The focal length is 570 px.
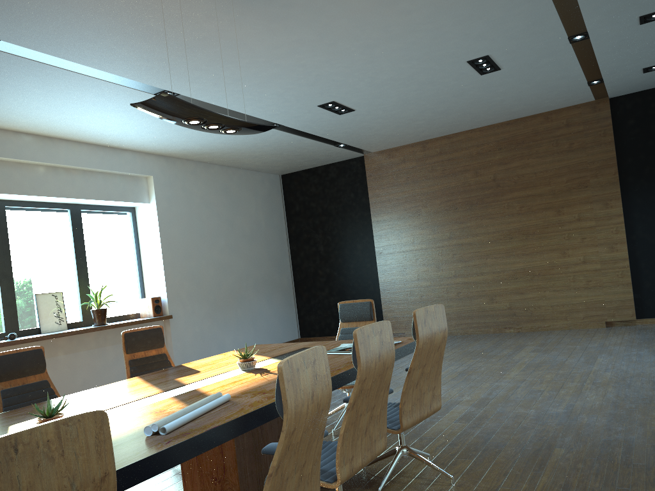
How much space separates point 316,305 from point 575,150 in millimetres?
5840

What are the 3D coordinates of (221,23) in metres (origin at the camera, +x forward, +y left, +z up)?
(5.00, 0.93, 2.19)

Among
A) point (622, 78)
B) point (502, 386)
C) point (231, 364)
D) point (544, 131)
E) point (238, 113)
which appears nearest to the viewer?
point (231, 364)

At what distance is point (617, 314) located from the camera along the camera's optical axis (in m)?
9.22

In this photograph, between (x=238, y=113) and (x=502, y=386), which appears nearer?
(x=502, y=386)

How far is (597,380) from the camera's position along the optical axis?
19.0 feet

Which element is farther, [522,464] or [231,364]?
[231,364]

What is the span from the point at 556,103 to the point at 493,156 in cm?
136

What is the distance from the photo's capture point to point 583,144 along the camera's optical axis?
30.6ft

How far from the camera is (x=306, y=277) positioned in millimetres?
12295

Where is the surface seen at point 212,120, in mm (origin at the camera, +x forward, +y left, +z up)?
(3859, 782, 1030)

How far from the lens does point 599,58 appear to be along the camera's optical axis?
7169mm

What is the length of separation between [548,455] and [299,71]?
15.4 ft

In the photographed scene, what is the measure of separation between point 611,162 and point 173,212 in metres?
7.25

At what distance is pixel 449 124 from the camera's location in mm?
9675

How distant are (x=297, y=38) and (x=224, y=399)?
392 centimetres

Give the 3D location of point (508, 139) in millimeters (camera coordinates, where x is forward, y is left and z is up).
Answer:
(9930, -3178, 2314)

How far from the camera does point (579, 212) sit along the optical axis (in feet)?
30.9

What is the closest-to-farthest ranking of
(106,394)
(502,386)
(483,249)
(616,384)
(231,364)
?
(106,394) → (231,364) → (616,384) → (502,386) → (483,249)

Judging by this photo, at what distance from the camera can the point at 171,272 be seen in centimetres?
941

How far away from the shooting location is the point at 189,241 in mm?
9847

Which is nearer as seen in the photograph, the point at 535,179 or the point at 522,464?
the point at 522,464

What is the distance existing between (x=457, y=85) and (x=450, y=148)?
9.66ft
